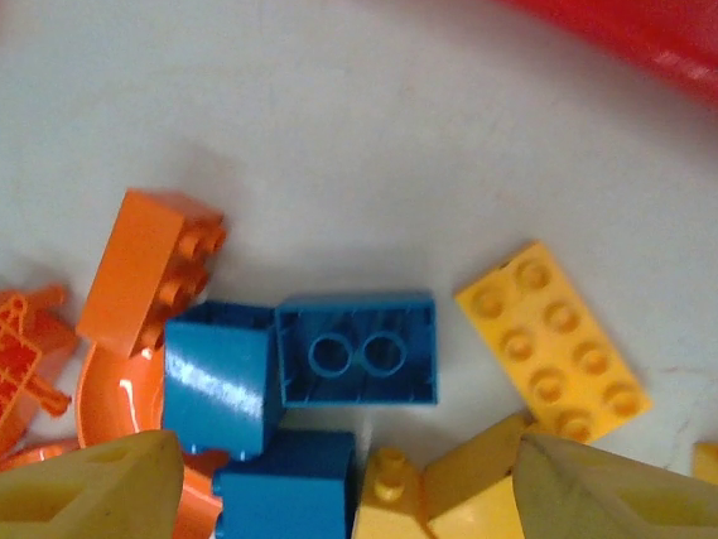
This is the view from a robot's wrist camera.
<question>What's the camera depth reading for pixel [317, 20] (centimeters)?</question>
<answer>16 centimetres</answer>
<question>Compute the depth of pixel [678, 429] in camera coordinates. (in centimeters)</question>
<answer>17 centimetres</answer>
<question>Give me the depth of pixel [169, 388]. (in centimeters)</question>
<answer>15 centimetres</answer>
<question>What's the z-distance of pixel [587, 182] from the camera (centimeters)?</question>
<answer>16 centimetres</answer>
